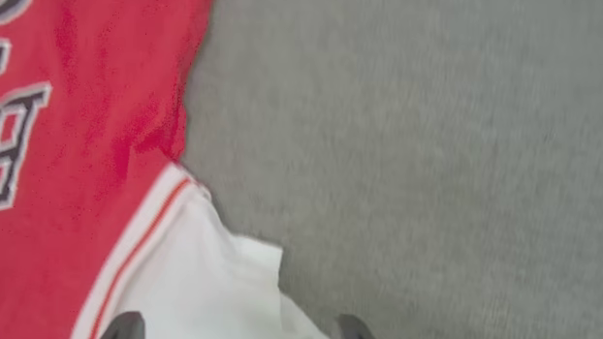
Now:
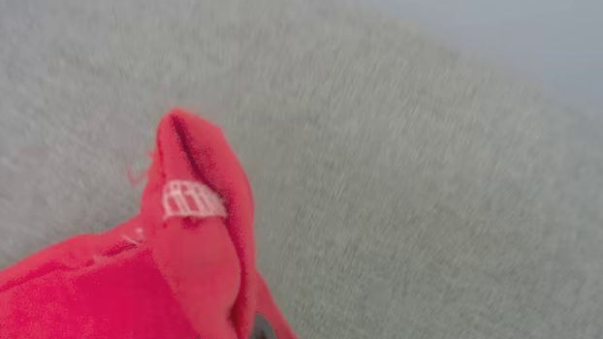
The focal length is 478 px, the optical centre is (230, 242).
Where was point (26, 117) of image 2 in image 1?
out of view
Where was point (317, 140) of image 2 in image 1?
out of view
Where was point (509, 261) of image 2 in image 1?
out of view
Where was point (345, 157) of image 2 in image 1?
out of view
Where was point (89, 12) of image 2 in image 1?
out of view
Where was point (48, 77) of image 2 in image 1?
out of view
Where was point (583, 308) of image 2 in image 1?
out of view
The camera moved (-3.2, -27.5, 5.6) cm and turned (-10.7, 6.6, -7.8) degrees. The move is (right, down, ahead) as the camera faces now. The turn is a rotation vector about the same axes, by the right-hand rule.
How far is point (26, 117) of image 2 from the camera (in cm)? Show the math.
Same point in image 1: out of view, so can't triangulate
Estimated depth ≈ 19.0 cm
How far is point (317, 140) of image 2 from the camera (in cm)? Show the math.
Same point in image 1: out of view, so can't triangulate
Estimated depth ≈ 19.7 cm
